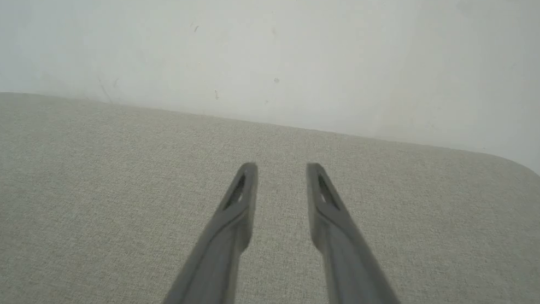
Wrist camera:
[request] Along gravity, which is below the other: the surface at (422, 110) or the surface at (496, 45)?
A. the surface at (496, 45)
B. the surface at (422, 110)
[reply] B
